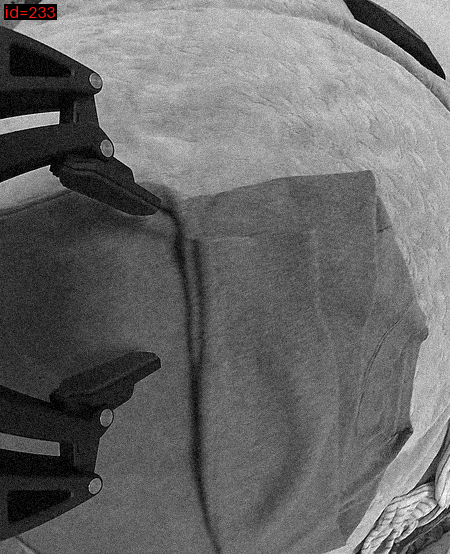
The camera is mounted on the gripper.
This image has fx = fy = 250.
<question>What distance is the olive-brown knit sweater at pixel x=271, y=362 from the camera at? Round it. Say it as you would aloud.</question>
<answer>fifteen centimetres</answer>
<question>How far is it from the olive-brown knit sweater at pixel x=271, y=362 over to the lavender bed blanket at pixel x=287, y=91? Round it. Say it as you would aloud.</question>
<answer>twenty-two centimetres</answer>
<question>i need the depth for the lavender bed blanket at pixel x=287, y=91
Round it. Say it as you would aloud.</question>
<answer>seventeen centimetres</answer>
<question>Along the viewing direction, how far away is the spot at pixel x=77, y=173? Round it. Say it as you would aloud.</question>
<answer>six centimetres</answer>
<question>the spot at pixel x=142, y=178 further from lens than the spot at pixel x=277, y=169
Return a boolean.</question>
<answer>false</answer>
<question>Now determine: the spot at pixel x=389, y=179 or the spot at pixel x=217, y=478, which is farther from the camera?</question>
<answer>the spot at pixel x=389, y=179</answer>
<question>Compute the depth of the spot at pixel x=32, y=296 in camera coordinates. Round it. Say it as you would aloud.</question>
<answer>twelve centimetres</answer>
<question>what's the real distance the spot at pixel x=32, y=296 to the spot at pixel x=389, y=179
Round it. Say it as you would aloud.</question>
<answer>thirty-one centimetres</answer>
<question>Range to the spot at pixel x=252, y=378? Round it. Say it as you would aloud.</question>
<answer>fifteen centimetres</answer>
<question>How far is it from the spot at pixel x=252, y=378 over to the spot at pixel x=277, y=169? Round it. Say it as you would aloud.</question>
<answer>fourteen centimetres</answer>
